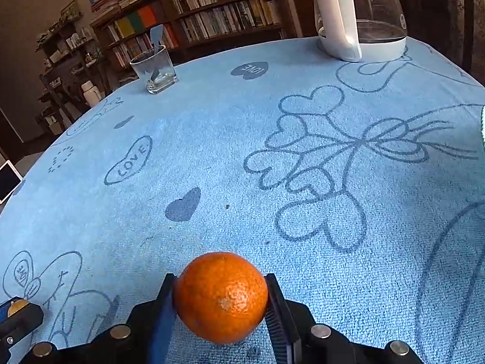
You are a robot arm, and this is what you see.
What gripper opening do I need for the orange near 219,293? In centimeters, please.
3.6 cm

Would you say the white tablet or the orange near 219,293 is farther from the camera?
The white tablet

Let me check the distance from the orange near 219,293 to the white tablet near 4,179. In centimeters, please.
168.7 cm

